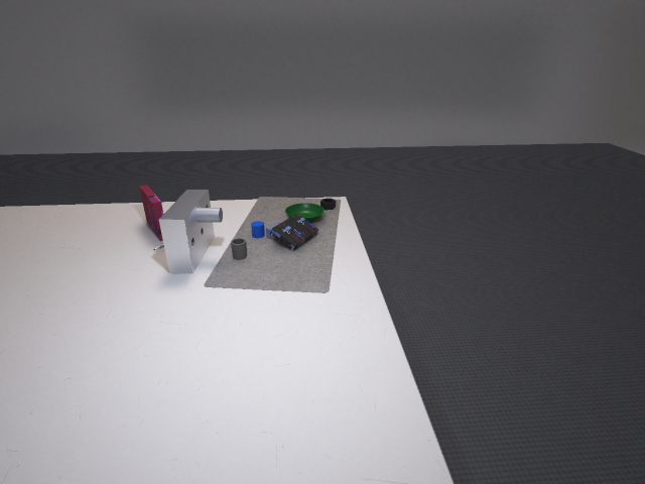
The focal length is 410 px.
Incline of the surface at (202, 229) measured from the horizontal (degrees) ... 89
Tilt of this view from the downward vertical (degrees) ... 63
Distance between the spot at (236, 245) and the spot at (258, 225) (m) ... 0.12
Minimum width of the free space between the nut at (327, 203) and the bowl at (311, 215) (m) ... 0.03
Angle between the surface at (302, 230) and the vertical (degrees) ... 66
